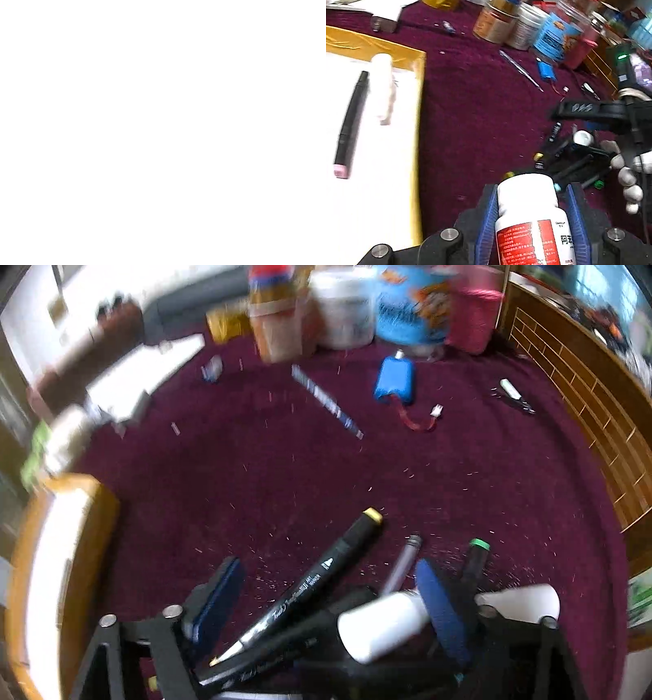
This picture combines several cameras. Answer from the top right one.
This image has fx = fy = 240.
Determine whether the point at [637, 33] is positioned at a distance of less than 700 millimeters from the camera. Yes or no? No
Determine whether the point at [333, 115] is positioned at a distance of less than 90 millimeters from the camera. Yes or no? No
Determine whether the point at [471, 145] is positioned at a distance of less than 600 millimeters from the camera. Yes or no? Yes
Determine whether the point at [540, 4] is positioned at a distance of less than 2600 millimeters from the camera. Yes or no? Yes
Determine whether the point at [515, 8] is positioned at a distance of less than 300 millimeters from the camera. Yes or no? No
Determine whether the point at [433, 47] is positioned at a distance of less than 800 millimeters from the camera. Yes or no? Yes
